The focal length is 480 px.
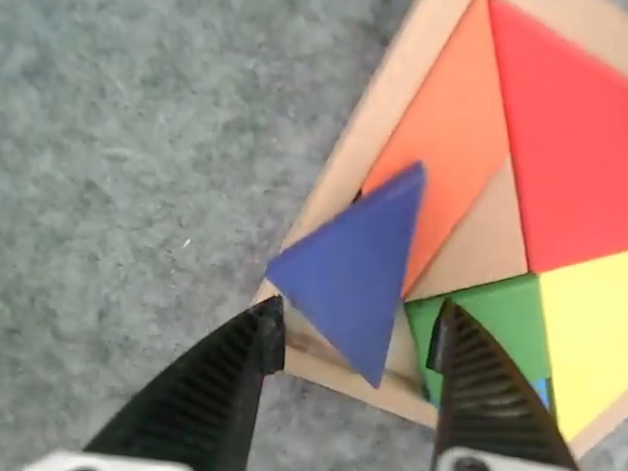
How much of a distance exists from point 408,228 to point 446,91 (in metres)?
0.032

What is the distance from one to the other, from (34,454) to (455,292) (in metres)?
0.159

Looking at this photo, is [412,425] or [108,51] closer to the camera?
[108,51]

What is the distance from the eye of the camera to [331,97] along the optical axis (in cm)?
11.7

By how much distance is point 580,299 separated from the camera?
0.134 m

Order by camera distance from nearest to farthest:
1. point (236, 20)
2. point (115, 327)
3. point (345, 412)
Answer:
point (236, 20) < point (115, 327) < point (345, 412)

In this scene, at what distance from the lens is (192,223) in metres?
0.133

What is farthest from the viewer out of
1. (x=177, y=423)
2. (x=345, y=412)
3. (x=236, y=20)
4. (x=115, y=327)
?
(x=345, y=412)

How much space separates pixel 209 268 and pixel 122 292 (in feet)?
0.090

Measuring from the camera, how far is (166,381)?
3.68 inches

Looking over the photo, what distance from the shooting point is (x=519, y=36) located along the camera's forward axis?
0.102m

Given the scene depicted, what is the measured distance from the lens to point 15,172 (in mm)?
124

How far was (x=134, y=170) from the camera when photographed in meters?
0.125

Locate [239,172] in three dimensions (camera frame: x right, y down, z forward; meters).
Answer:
(-0.020, -0.017, 0.125)

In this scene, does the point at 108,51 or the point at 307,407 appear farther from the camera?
the point at 307,407

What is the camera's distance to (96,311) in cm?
14.6

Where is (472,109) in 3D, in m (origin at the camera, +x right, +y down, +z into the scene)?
(0.036, -0.028, 0.109)

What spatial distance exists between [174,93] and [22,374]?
10.7 centimetres

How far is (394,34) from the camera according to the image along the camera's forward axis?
0.363 ft

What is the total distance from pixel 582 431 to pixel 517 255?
7.0 cm

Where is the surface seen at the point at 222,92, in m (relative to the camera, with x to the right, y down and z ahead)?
(-0.022, -0.034, 0.116)

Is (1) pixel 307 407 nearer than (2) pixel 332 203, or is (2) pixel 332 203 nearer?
(2) pixel 332 203

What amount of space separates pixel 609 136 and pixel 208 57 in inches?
3.73
